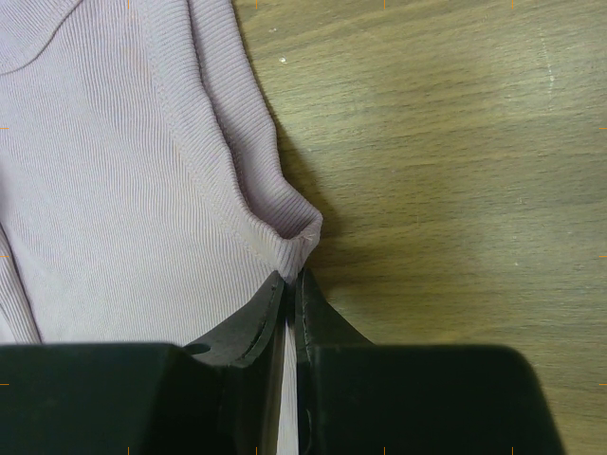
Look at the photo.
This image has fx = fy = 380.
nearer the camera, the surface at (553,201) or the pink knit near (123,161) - The surface at (553,201).
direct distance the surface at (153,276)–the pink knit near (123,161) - 0.06 m.
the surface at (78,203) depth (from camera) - 0.19 m.
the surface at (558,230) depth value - 0.12 m.
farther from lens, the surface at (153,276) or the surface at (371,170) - The surface at (153,276).
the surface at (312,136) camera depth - 0.14 m.
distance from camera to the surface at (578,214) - 0.12 m.
